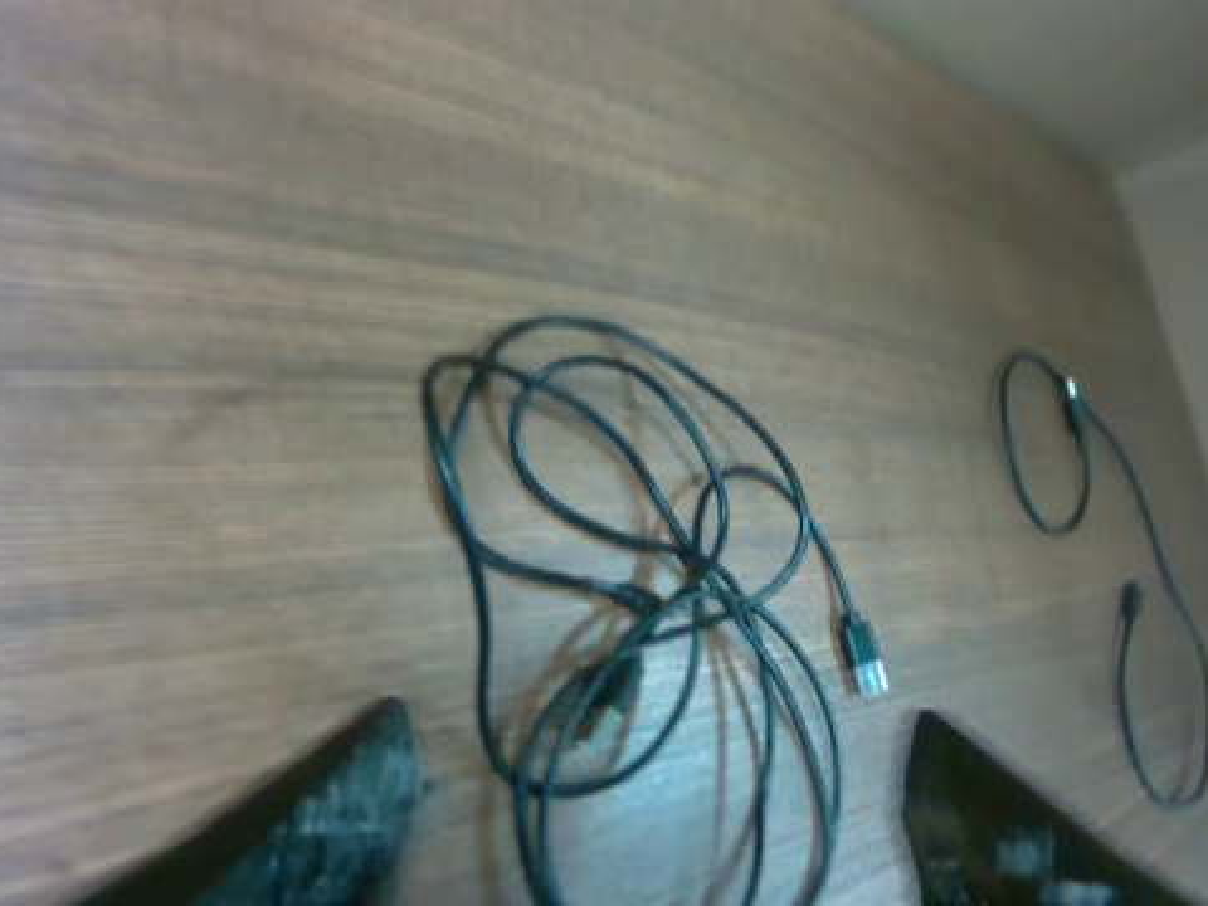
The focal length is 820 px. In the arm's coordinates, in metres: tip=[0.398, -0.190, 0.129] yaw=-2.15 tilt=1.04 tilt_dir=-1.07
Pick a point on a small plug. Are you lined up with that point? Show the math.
Small plug: pixel (861, 655)
Going straight down, the gripper lands at: (294, 771)
Error right in the image ≈ 0.220 m
Error up in the image ≈ 0.053 m
Image right, in the arm's axes = (cos(yaw), sin(yaw)) = (cos(-2.15), sin(-2.15)) = (-0.547, -0.837)
Image up, in the arm's axes = (-sin(yaw), cos(yaw)) = (0.837, -0.547)
Move = error right × image right + error up × image up = 0.220 × (-0.547, -0.837) + 0.053 × (0.837, -0.547) = (-0.076, -0.213) m
New position = tip + move = (0.398, -0.190) + (-0.076, -0.213) = (0.322, -0.403) m
Distance to move = √((-0.076)² + (-0.213)²) = 0.226 m
Lined up (within 0.02 m)? 0.226 ≥ 0.02, so no
